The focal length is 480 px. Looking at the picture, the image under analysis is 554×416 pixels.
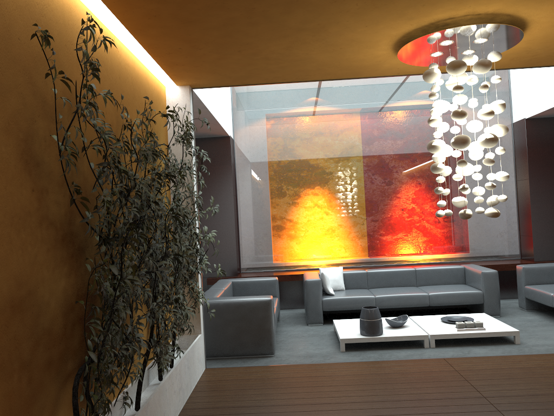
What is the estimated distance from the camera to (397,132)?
28.2 ft

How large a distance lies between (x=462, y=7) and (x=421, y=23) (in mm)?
334

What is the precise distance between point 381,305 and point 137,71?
15.0ft

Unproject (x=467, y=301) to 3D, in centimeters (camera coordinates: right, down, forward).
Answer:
(269, 131, 676)

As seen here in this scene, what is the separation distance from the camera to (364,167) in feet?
28.2

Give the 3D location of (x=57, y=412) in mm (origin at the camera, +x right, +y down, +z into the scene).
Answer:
(-1133, 1052, 2472)

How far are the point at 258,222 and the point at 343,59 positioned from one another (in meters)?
4.59

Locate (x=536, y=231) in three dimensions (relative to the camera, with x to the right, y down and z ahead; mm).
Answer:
(4332, 384, 8013)

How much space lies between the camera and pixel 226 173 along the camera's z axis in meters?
8.21

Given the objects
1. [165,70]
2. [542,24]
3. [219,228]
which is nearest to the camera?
[542,24]

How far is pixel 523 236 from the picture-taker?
8.32m

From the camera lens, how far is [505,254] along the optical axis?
27.9 ft

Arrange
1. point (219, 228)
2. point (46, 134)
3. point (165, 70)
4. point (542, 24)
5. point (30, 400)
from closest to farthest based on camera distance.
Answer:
point (30, 400) < point (46, 134) < point (542, 24) < point (165, 70) < point (219, 228)

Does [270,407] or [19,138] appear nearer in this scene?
[19,138]

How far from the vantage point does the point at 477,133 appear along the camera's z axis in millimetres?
8549

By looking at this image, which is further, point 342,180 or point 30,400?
point 342,180

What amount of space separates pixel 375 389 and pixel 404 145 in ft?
17.5

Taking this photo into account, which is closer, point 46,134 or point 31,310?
point 31,310

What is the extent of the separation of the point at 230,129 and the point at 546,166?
17.6 ft

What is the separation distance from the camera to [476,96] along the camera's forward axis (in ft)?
28.1

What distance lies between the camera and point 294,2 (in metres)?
3.22

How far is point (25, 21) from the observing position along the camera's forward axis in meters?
2.37

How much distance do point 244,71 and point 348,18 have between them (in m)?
1.43
